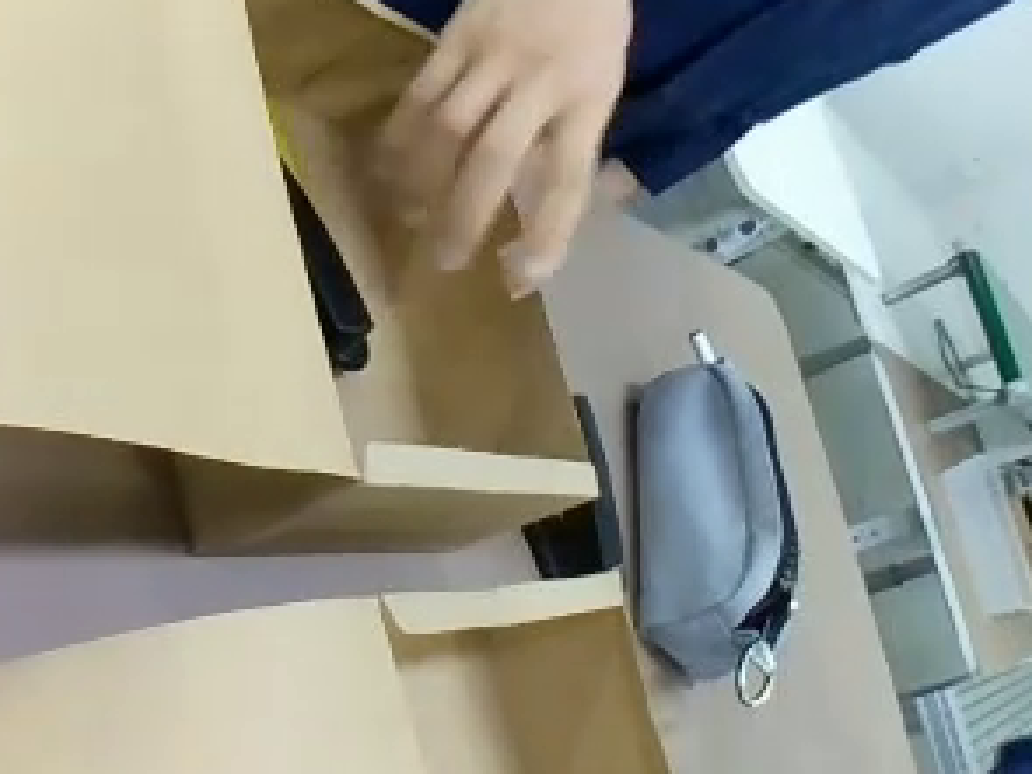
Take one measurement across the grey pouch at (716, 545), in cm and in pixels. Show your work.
Actual span: about 22.2 cm
Edge pixels: (712, 348), (719, 677)
Span in pixels = sqrt((719 - 712)^2 + (677 - 348)^2) = 329 px
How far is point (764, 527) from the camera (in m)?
0.782
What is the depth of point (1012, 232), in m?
3.253
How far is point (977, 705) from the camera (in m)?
2.501
